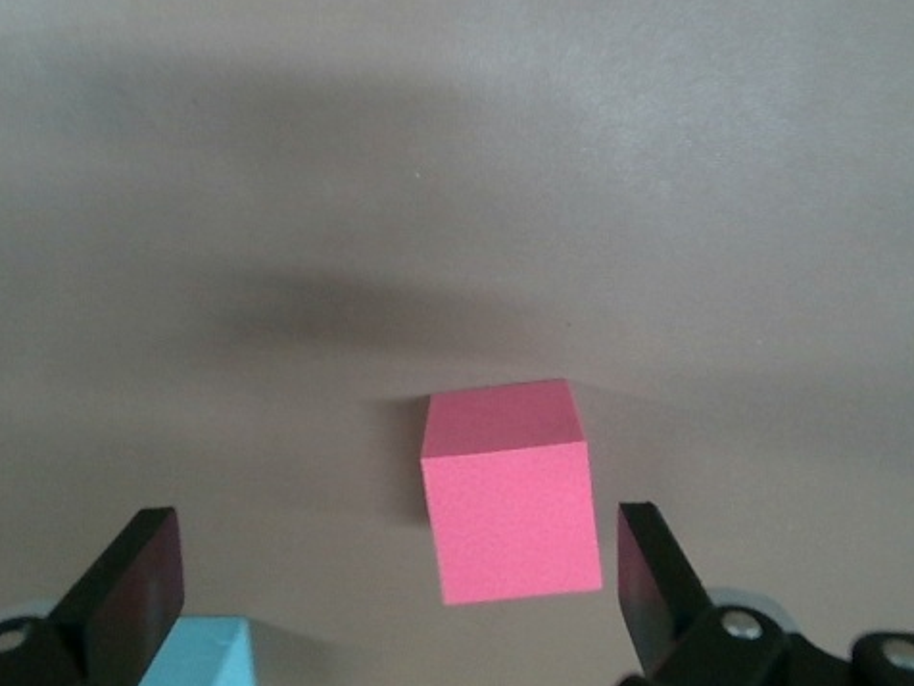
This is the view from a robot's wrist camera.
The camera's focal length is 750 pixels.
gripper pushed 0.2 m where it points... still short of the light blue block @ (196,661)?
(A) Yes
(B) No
(B) No
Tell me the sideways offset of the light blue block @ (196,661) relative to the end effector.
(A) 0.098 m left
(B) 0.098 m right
(A) 0.098 m left
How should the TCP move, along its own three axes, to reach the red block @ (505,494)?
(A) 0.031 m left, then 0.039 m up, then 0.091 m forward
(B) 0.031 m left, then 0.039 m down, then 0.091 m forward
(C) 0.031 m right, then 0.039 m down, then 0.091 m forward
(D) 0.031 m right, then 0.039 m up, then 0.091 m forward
(C) 0.031 m right, then 0.039 m down, then 0.091 m forward
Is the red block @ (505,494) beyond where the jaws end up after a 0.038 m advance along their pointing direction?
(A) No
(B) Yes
(B) Yes
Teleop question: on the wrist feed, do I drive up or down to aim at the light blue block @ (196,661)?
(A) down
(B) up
(A) down
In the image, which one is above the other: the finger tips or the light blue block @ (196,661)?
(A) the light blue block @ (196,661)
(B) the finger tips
(B) the finger tips
